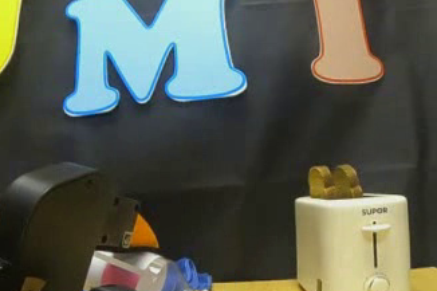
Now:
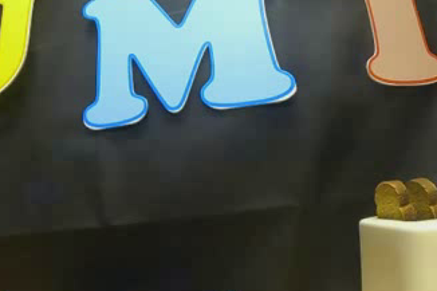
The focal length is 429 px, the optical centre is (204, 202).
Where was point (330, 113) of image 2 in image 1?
[277, 106]
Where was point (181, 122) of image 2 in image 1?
[148, 112]
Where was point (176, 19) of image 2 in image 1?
[147, 21]
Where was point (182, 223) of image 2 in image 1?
[145, 198]
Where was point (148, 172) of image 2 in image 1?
[117, 154]
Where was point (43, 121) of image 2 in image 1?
[26, 107]
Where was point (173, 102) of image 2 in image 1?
[141, 94]
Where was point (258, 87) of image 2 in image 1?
[214, 83]
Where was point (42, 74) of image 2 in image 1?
[26, 65]
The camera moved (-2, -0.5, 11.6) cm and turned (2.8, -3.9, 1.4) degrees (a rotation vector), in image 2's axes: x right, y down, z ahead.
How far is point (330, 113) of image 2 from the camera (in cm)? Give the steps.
Same point in image 1: (277, 106)
Lens distortion: too large to triangulate
Depth by eye ≈ 64.0 cm
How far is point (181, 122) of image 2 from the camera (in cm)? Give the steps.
Same point in image 1: (148, 112)
Lens distortion: too large to triangulate
Depth by eye ≈ 66.5 cm
